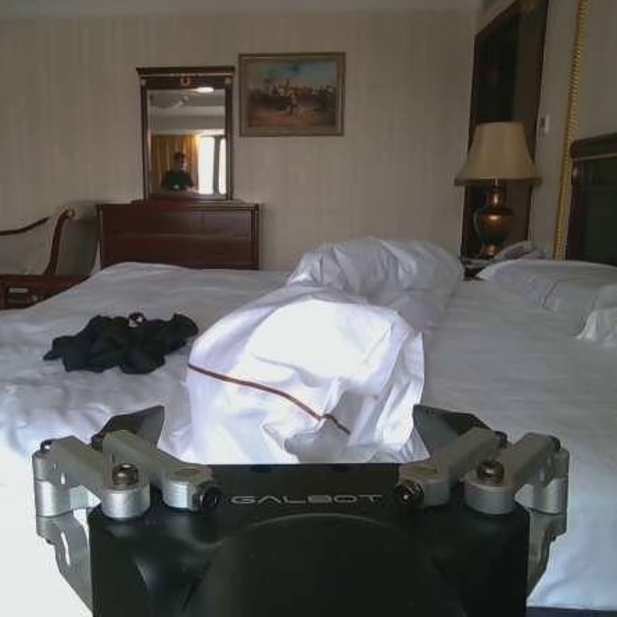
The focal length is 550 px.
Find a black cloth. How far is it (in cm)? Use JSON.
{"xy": [133, 343], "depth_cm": 107.3}
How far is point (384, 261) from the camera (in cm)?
101.5
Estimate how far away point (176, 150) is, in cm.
420.2
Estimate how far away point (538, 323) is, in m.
1.610
